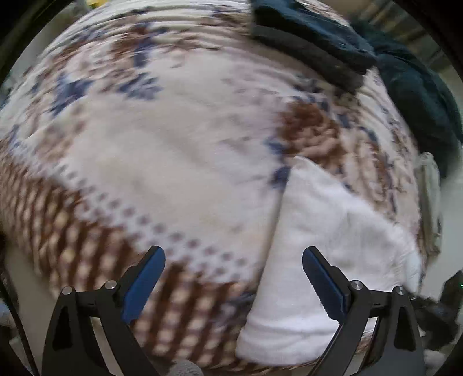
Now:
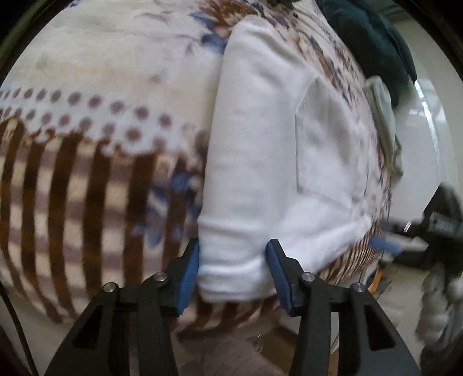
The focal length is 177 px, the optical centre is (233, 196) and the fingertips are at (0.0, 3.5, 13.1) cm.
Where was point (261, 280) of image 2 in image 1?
[276, 356]
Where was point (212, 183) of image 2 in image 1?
[258, 298]
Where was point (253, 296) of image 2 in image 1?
[268, 363]
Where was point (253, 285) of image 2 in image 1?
[271, 358]
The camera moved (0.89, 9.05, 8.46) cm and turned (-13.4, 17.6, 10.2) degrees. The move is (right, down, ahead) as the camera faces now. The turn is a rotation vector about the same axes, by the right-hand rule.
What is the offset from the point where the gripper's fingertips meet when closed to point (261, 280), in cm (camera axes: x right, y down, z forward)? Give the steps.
In image 1: (276, 356)
Lens distortion: too large to triangulate
Estimated depth ≈ 13.1 cm
Right of the camera ≈ 2.3 cm
Down from the camera ≈ 6.9 cm
From the fingertips = (right, down, depth) - fingertips = (2.3, 6.9, 13.1) - (0.0, 3.5, 13.1) = (2.3, 3.4, 0.0) cm
If I closed now, would that point be between the fingertips? no
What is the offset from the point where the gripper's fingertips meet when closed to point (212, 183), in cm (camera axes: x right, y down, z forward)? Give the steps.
In image 1: (258, 298)
Lens distortion: too large to triangulate
Estimated depth ≈ 12.4 cm
Right of the camera = (x - centre x) × depth / focal length = (212 - 233) × 12.4 / 177 = -1.5 cm
Down from the camera = (y - centre y) × depth / focal length = (183 - 196) × 12.4 / 177 = -0.9 cm
From the fingertips = (right, down, depth) - fingertips = (-1.5, -0.9, 12.4) - (0.0, 3.5, 13.1) = (-1.5, -4.4, -0.7) cm
If I closed now, would that point be between the fingertips? no
